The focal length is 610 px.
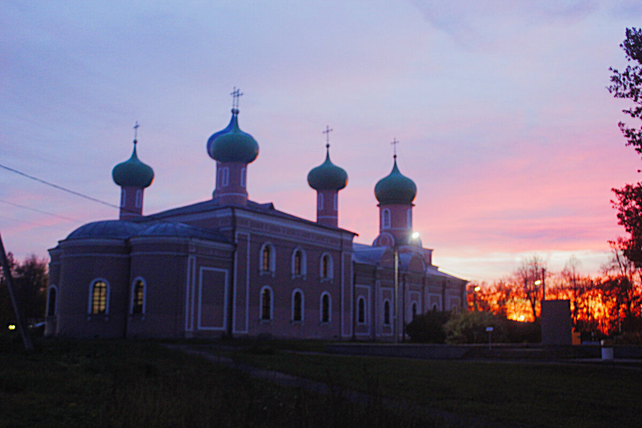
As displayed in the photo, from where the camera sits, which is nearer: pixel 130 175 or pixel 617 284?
pixel 617 284

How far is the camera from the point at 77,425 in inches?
278

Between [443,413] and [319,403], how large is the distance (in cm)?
284

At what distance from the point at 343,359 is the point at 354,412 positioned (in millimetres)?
12214

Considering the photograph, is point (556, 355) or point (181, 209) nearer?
point (556, 355)

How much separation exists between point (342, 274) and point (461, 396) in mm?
29311

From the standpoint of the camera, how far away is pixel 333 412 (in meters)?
5.77

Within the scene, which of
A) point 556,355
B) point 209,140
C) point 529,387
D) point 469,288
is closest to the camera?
point 529,387

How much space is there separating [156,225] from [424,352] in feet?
52.1

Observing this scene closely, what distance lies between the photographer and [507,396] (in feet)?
33.7

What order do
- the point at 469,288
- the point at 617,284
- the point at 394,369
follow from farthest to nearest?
the point at 469,288, the point at 617,284, the point at 394,369

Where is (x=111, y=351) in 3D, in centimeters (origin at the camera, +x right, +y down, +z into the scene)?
(-566, 370, 1641)

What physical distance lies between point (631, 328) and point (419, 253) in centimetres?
1968

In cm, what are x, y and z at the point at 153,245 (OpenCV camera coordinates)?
(-810, 151, 2939)

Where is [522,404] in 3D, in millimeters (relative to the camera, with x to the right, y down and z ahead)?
(3170, 2994, 9578)

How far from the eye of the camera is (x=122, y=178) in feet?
124

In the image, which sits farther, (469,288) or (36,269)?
(469,288)

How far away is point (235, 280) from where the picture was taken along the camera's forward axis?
3172 centimetres

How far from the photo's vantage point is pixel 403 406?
314 inches

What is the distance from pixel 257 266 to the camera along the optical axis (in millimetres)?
33156

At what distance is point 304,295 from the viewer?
36.4 metres

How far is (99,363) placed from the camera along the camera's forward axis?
41.9ft

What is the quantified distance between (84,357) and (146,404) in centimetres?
751
